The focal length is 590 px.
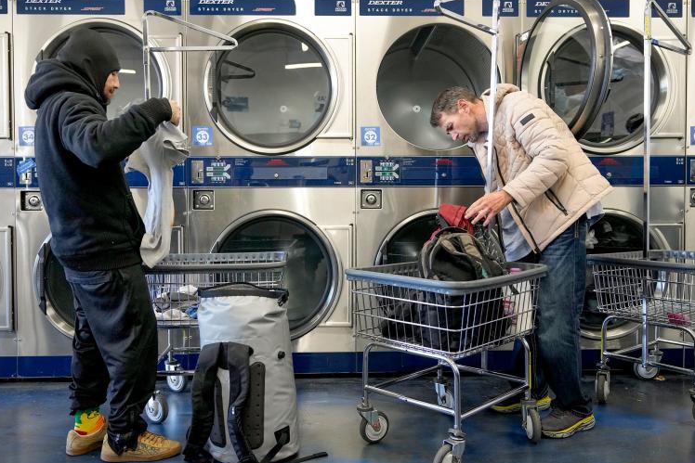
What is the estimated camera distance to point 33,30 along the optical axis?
3151 millimetres

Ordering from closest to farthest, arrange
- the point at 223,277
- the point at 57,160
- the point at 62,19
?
1. the point at 57,160
2. the point at 223,277
3. the point at 62,19

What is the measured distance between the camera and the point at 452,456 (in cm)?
205

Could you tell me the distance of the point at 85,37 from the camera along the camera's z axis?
7.07ft

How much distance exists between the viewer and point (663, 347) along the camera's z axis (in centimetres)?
330

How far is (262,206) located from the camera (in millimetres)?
3196

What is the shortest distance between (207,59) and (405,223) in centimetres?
139

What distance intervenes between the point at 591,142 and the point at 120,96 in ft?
8.94

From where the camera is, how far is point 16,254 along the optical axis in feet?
10.5

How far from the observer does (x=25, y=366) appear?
3.24 meters

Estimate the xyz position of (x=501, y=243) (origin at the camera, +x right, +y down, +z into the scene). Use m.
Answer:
(0.81, 0.06, 3.09)

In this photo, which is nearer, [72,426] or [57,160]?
[57,160]

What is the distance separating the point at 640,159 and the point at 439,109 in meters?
1.44

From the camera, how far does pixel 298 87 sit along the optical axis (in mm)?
3327

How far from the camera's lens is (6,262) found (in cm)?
317

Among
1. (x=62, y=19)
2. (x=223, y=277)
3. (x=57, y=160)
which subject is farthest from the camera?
(x=62, y=19)

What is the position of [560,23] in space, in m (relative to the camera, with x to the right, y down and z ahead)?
(1.17, -1.14, 3.20)

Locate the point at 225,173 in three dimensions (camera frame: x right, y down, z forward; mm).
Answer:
(-660, -318, 3176)

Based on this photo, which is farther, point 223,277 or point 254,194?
point 254,194

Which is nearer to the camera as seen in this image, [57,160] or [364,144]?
[57,160]

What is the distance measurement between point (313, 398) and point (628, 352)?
5.69ft

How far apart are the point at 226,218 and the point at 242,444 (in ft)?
4.70

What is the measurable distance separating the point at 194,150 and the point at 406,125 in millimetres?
1261
